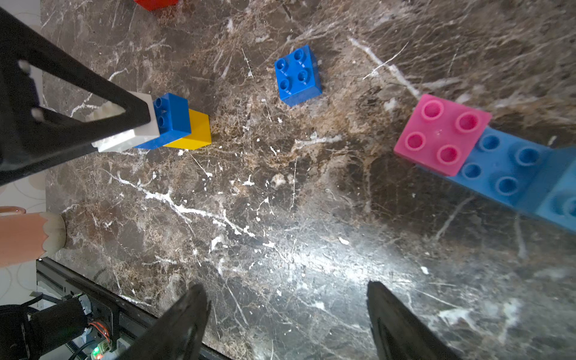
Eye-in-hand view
Moving at the same steady speed straight from the camera, which could the gripper reach first, the pink brick located at (442, 133) or the loose blue lego brick located at (297, 74)? Format: JSON
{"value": "the pink brick"}
A point further along the ray from the loose blue lego brick located at (297, 74) past the pink brick located at (442, 133) lies on which side of the pink brick located at (442, 133), right or left? Format: JSON
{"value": "right"}
Suppose another picture is butted against this photo's right edge. Is the pink brick located at (442, 133) nearer that shared border than the opposite edge? Format: JSON
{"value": "yes"}
If the loose blue lego brick located at (297, 74) and the longer blue brick located at (511, 168) swapped places, would the loose blue lego brick located at (297, 74) end up farther left in the picture? Format: JSON
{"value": "no"}
If a sensor reports each object's distance from the lens in meters, which reading would be higher, the longer blue brick located at (511, 168) or the loose blue lego brick located at (297, 74)? Format: JSON
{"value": "the loose blue lego brick"}
